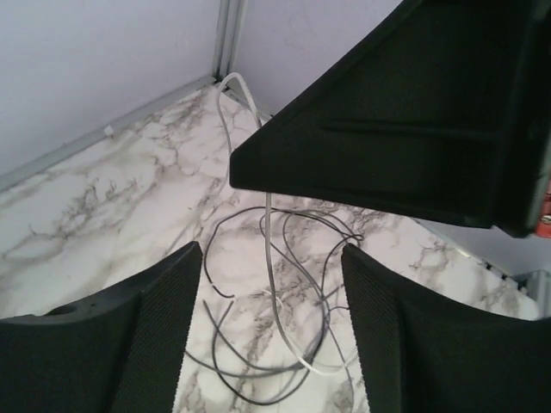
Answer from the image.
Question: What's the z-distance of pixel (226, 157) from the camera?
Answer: 569 millimetres

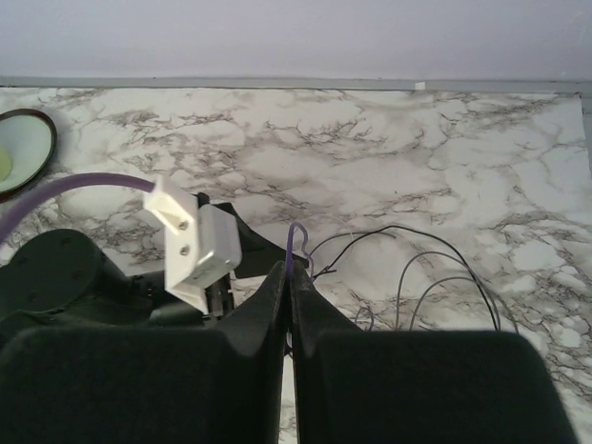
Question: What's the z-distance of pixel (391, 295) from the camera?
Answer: 474 millimetres

